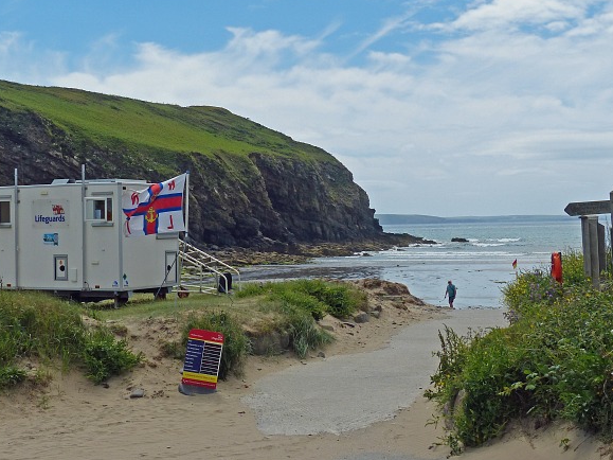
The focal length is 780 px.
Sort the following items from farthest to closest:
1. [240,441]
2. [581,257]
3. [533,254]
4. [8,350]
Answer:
[533,254] → [581,257] → [8,350] → [240,441]

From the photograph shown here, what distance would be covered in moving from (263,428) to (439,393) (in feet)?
7.83

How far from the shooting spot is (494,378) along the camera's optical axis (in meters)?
7.47

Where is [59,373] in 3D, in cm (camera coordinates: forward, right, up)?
(1178, -375, -218)

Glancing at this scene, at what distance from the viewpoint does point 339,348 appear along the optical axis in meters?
16.6

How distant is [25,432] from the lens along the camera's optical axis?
9.93 metres

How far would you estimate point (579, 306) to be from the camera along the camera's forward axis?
8225 millimetres

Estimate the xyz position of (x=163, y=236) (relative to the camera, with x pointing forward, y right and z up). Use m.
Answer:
(19.86, -3.66, -0.18)

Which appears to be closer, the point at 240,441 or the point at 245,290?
the point at 240,441

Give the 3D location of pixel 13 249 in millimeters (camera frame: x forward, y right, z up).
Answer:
(19545, -7393, -494)

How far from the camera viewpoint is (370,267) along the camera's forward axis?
64.1 m

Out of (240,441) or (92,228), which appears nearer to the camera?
(240,441)

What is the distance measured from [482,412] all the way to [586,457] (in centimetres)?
147

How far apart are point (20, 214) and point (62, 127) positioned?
5966 centimetres

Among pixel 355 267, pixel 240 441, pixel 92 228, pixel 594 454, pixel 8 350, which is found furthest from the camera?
pixel 355 267

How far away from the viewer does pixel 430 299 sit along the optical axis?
117 feet

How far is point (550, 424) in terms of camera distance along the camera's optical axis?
6.87m

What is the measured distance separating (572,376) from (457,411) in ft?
6.10

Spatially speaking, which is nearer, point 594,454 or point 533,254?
point 594,454

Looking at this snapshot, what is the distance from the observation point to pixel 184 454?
900cm

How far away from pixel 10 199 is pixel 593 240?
48.1ft

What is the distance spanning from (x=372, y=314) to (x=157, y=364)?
30.7 ft

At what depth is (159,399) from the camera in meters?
11.6
